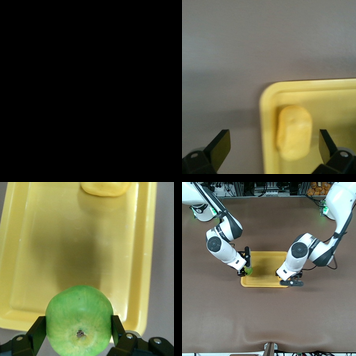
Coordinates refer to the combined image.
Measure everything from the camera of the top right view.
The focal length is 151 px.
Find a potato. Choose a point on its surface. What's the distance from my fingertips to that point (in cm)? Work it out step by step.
Where the fingertips would meet: at (275, 139), depth ≈ 16.4 cm
Potato: at (293, 133), depth ≈ 24.7 cm
Ahead = object depth − fingertip depth = 24.7 − 16.4 = 8.3 cm
Right of the fingertips ≈ 2.6 cm
Down from the fingertips ≈ 2.1 cm
Total distance = √(ahead² + right² + down²) = √(8.3² + 2.6² + 2.1²) = 8.9 cm
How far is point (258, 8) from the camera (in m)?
0.253
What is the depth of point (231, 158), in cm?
29.3
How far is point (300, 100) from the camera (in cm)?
28.3
